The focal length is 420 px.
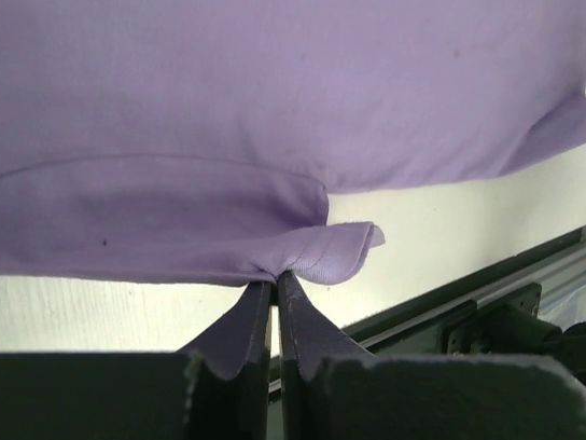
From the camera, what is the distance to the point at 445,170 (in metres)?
0.39

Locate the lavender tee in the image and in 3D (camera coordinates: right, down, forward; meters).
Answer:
[255,72], at (-0.023, -0.087, 0.253)

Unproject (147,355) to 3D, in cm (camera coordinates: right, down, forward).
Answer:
(-1.2, 1.1, 3.4)

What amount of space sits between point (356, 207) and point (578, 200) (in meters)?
0.43

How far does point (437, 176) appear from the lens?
385 mm

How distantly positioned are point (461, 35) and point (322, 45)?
15.0cm

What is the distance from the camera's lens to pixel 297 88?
0.894 feet

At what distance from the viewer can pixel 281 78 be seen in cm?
26.4

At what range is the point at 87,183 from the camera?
8.49 inches

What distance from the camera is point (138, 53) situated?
8.45 inches

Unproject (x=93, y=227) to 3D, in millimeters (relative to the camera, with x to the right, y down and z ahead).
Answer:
(-107, 4, 222)

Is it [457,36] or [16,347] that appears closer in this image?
[16,347]

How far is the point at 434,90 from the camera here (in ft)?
1.16

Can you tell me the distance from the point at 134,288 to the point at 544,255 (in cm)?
55.1

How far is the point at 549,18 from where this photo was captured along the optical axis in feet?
1.42

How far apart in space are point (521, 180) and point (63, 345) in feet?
1.56

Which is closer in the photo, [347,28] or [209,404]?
[209,404]

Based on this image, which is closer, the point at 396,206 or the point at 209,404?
the point at 209,404
